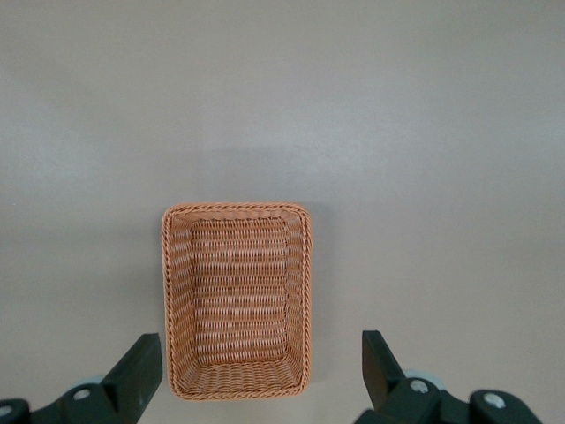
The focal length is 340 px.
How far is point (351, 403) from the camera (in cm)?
66.4
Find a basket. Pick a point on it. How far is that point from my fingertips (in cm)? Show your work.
Where the fingertips would meet: pixel (262, 337), depth ~ 16.4 cm
Basket: pixel (236, 258), depth ~ 62.2 cm
Forward = object depth - fingertip depth = 62.2 - 16.4 = 45.8 cm
Right of the fingertips ~ -7.7 cm
Down from the fingertips ~ 2.2 cm
Straight-line distance = sqrt(forward**2 + right**2 + down**2) = sqrt(45.8**2 + (-7.7)**2 + 2.2**2) = 46.5 cm
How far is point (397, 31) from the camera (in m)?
0.594
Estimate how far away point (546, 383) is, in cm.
67.8
